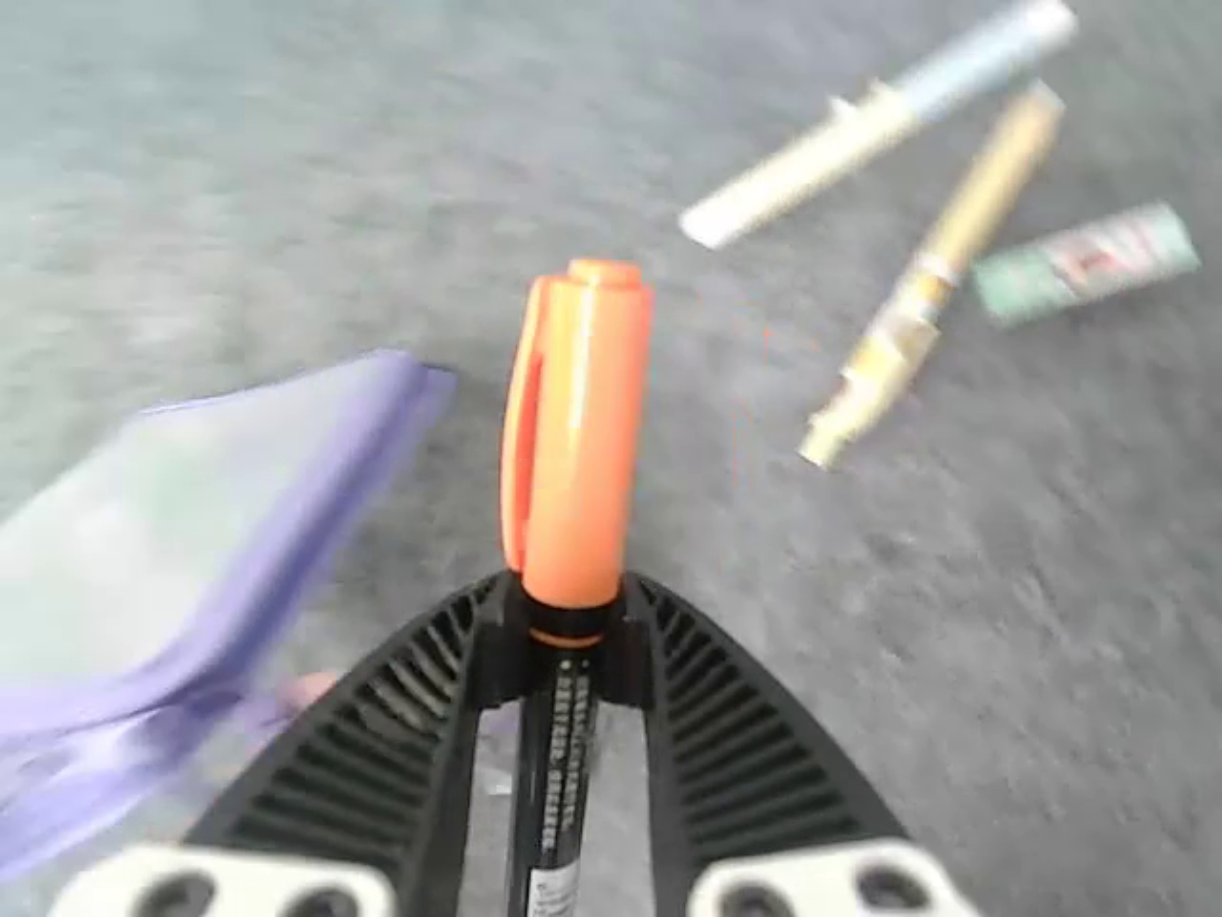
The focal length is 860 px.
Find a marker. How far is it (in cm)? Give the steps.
Location: (892, 348)
Edge pixels: (819, 464), (1054, 95)
Span in the image = √((1054 − 819)² + (464 − 95)²) = 437 px
Actual span ≈ 14.6 cm
Distance = focal length × actual span ÷ span in the image = 860 × 14.6 ÷ 437 = 28.7 cm
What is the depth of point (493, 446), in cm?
32.1
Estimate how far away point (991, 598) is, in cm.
27.3
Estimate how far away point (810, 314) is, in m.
0.30
